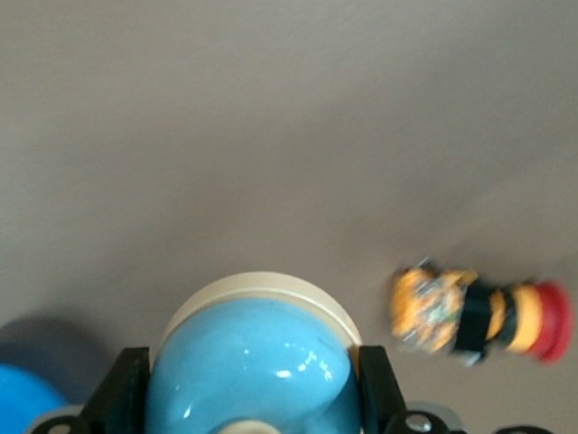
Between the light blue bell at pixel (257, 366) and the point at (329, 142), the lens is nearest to the light blue bell at pixel (257, 366).
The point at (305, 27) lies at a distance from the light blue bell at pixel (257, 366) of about 0.165 m.
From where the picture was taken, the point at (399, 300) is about 0.268 m away.
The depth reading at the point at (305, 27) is 0.243 m.
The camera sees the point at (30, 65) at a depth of 0.239 m.
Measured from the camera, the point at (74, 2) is 0.233 m away.
